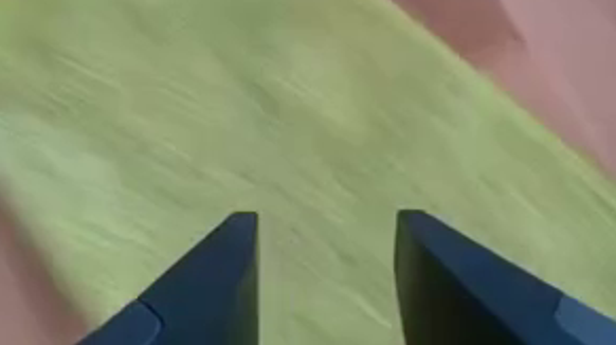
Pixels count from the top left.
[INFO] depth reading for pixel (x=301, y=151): 23.4 centimetres
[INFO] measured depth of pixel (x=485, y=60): 24.3 centimetres
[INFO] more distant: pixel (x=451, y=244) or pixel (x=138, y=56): Pixel (x=138, y=56)
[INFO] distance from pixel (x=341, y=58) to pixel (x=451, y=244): 16.2 centimetres
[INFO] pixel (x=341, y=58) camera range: 24.7 centimetres
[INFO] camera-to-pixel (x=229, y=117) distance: 24.1 centimetres
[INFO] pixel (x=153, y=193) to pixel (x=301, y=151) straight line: 5.2 centimetres
